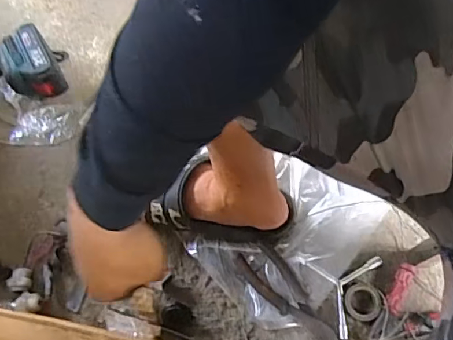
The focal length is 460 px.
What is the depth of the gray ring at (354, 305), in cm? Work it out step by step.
Endpoints: (344, 302), (384, 302)
Physical span ≈ 5.4 cm
Span in the image = 384 - 344 = 40 px
Depth = focal length · physical span / span in the image = 460 · 5.4 / 40 = 62.1 cm
